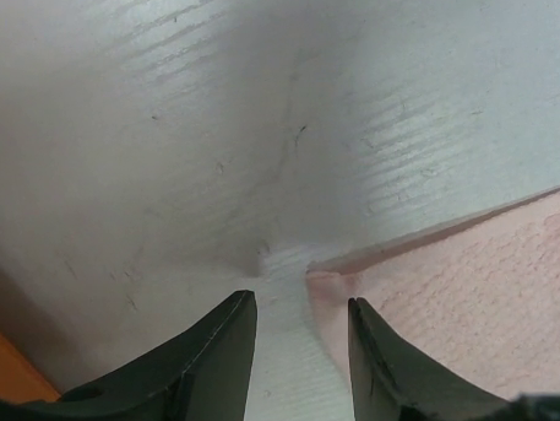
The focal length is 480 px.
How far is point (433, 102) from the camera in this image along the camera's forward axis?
0.432 feet

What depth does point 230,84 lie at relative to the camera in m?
0.131

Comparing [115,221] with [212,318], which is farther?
[115,221]

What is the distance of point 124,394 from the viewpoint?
73mm

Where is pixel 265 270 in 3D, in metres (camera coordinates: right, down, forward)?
(-0.005, 0.020, 0.158)

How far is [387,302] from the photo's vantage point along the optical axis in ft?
0.536

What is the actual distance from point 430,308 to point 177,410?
0.116 meters

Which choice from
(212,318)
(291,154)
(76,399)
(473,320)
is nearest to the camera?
(76,399)

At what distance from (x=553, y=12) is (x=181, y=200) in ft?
0.369

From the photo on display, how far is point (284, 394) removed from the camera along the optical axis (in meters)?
0.185

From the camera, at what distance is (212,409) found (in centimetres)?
9.3

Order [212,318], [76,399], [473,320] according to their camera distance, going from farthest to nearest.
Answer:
[473,320] → [212,318] → [76,399]

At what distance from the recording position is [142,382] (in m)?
0.079

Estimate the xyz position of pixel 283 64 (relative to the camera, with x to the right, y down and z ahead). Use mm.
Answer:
(1, -38, 129)

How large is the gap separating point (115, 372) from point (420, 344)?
120 millimetres

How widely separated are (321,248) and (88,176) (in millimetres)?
73

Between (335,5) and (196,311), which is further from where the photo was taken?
(196,311)

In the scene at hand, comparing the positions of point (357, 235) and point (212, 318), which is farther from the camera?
point (357, 235)

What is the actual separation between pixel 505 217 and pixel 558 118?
0.108 feet

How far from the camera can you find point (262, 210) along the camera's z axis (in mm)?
148

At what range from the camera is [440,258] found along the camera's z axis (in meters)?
0.155

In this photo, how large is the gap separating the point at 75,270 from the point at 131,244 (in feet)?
0.073

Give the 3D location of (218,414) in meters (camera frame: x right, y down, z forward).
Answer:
(-0.013, 0.042, 0.098)
